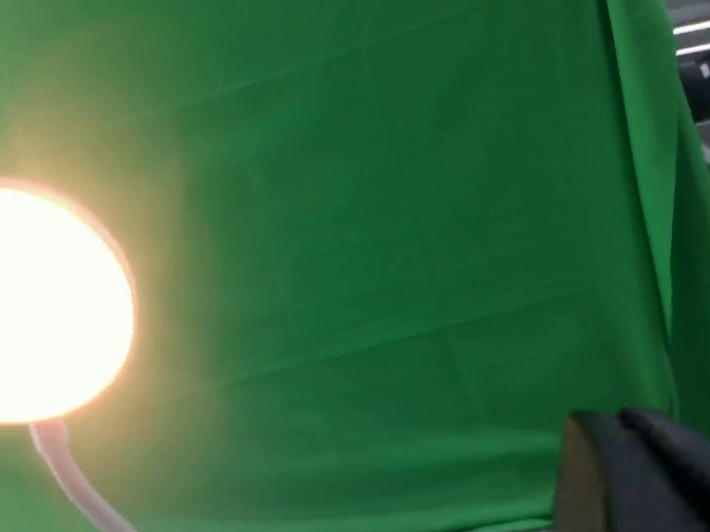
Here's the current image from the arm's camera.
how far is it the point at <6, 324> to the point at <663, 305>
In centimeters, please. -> around 56.9 cm
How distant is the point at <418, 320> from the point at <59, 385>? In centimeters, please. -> around 46.5 cm
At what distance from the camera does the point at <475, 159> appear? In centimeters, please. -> around 64.9 cm
